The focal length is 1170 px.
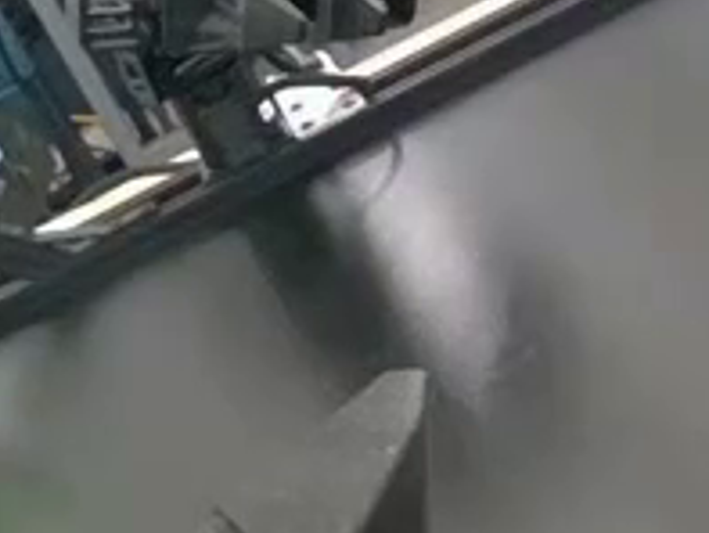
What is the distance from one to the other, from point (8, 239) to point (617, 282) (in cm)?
42.6

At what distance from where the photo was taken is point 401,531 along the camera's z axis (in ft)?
0.274

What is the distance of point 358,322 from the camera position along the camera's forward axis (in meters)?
0.567

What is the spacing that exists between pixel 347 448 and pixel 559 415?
35.0 centimetres

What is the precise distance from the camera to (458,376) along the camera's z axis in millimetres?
482

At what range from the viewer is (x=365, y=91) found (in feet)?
2.603

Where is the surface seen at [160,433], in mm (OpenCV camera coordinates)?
(-88, 77, 560)

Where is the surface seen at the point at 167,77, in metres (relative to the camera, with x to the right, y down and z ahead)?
(-0.092, -0.095, 0.594)

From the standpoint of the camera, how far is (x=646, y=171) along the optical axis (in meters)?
0.562

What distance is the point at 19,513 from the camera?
552mm

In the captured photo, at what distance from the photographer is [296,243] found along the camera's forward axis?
69.4cm

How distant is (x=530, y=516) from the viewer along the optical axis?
0.388 m

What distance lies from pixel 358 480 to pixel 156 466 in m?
0.467

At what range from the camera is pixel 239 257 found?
0.712 meters

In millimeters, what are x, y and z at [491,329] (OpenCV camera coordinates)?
(60, 27, 501)
